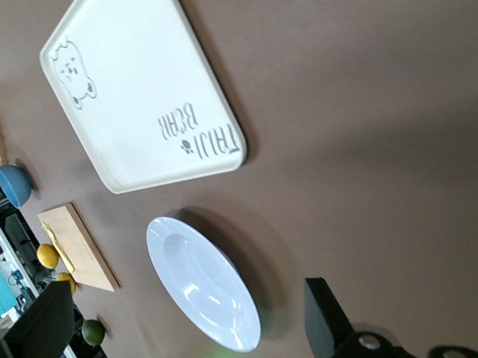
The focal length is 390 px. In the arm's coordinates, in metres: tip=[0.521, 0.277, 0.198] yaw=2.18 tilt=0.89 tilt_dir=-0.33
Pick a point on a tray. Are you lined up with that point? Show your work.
Tray: pixel (130, 78)
Going straight down, the gripper lands at: (394, 112)
Offset right in the image ≈ -0.321 m
Offset up in the image ≈ -0.072 m, after correcting for the viewing angle (in raw pixels, the point is above the landing spot)
Image right, in the arm's axes = (cos(yaw), sin(yaw)) = (cos(2.18), sin(2.18)) = (-0.572, 0.820)
Image up, in the arm's axes = (-sin(yaw), cos(yaw)) = (-0.820, -0.572)
Move = offset right × image right + offset up × image up = -0.321 × (-0.572, 0.820) + (-0.072) × (-0.820, -0.572) = (0.243, -0.222) m
Goal = tip + move = (0.521, 0.277) + (0.243, -0.222) = (0.764, 0.055) m
Distance to move = √(0.243² + (-0.222)²) = 0.329 m
Lined up (within 0.02 m)? 0.329 ≥ 0.02, so no
